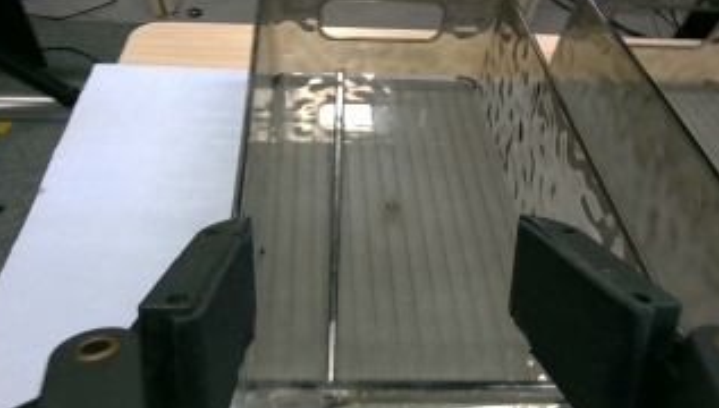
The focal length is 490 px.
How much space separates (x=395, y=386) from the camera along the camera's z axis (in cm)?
14.7

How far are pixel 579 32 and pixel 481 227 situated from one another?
0.15 meters

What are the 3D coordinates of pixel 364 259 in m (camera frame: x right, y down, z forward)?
(0.002, 0.030, 0.263)

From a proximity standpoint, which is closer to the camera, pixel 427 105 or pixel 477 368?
pixel 477 368

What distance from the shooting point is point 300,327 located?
0.23 m

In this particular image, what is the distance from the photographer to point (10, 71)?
116.9 cm

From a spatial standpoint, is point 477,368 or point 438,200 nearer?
point 477,368

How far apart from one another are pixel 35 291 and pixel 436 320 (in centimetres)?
19.8

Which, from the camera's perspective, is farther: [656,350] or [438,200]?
[438,200]

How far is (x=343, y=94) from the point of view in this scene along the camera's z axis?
35.3 cm

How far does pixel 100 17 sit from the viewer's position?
159.1cm

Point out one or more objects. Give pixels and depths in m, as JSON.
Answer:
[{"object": "thin metal chopstick", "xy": [334, 227], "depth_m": 0.273}]

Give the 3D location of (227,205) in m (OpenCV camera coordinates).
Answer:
(-0.076, 0.001, 0.282)

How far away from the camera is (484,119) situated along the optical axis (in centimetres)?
34.4

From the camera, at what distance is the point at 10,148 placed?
1.18m

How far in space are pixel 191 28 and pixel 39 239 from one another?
0.828 ft

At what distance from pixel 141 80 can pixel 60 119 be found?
1098 mm

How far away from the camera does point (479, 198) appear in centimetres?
29.7
